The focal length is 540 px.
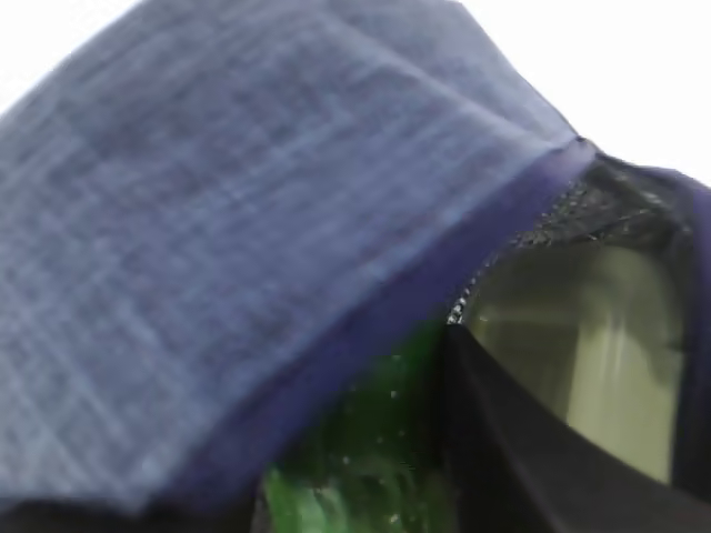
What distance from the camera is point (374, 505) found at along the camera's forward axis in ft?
0.328

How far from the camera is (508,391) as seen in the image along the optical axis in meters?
0.089

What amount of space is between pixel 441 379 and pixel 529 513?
1.88 inches

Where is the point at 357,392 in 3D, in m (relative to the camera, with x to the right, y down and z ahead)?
(0.000, 0.027, 0.099)

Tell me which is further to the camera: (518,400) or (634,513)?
(518,400)

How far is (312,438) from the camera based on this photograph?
0.325 feet

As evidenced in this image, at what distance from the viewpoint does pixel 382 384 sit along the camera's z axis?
0.100m

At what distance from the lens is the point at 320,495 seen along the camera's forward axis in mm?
100

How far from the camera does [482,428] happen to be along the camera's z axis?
8.3cm

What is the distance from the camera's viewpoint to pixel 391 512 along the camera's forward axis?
10.1 centimetres

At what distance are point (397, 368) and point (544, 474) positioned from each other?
38 millimetres

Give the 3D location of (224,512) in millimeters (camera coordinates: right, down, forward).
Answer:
(-18, 36, 75)

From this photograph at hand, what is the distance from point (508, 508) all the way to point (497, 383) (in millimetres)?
25

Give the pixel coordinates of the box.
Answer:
(589, 344)

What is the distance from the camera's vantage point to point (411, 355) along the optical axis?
0.337 ft
